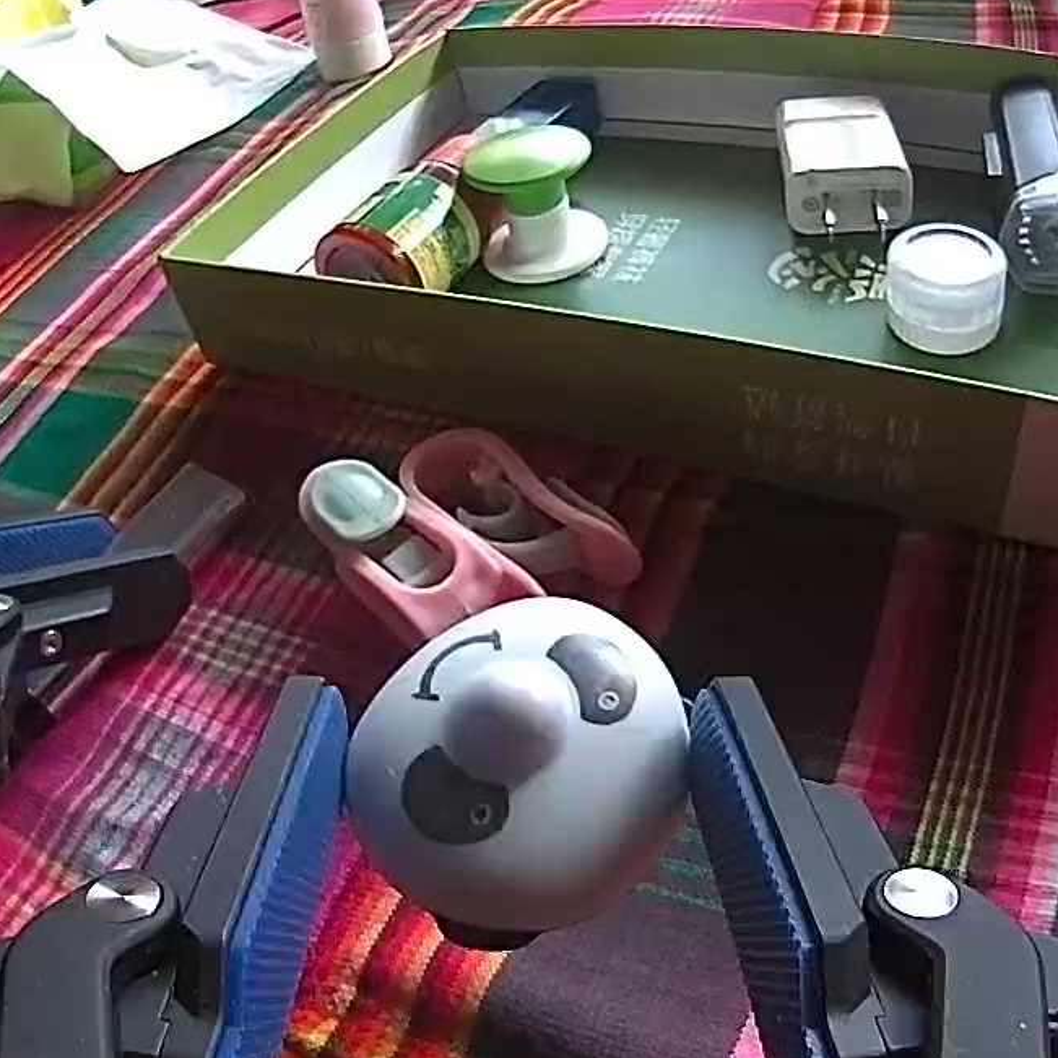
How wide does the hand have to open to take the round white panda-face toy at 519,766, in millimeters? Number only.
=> 43
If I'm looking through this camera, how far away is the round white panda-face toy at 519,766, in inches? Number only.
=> 4.4
